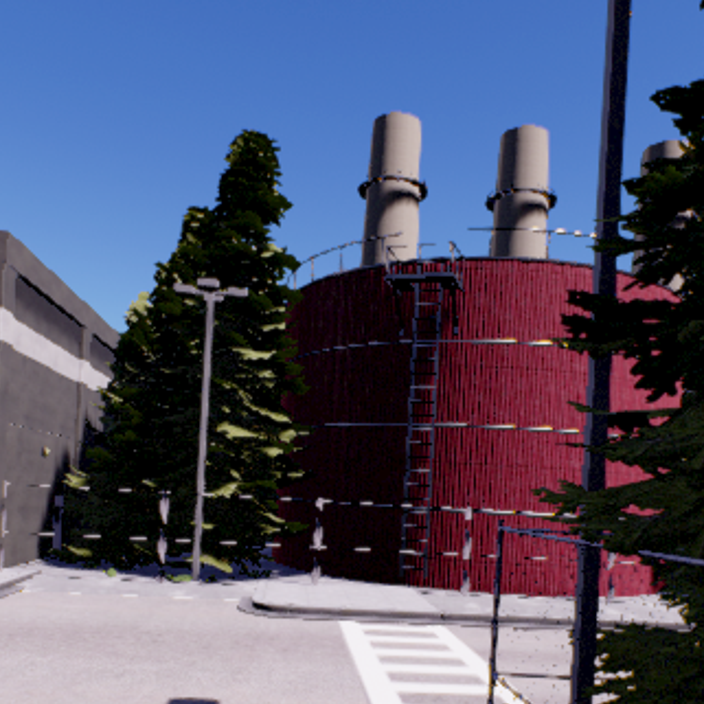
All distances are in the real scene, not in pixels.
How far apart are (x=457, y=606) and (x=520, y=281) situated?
1205 centimetres

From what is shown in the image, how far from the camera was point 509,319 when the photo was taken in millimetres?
26364

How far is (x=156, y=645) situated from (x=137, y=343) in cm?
1600

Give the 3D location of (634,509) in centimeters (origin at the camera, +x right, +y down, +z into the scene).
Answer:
(1094, 618, 2650)

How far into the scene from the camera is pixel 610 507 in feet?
20.5

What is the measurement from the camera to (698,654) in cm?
523

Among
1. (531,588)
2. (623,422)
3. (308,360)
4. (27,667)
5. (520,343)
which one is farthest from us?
(308,360)

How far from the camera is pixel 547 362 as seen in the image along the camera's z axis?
2611cm

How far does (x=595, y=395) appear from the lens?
7344mm

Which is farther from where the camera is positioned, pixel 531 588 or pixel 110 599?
pixel 531 588

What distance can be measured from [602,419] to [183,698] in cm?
788

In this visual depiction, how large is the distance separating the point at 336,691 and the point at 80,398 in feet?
77.2

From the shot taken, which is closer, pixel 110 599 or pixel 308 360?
pixel 110 599

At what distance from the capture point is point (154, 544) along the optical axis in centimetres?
2450

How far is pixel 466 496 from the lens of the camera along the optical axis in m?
25.2

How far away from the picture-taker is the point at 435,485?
25511 millimetres

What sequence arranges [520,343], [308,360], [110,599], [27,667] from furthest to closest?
[308,360]
[520,343]
[110,599]
[27,667]

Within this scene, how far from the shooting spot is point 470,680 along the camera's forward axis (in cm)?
1256

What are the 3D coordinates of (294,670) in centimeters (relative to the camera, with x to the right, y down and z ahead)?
(-108, 615, 1263)

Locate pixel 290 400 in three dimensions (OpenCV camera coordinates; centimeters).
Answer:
(-271, 235, 3153)

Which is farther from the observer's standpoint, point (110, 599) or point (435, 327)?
point (435, 327)

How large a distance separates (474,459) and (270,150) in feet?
47.2

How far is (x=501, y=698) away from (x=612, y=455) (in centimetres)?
858
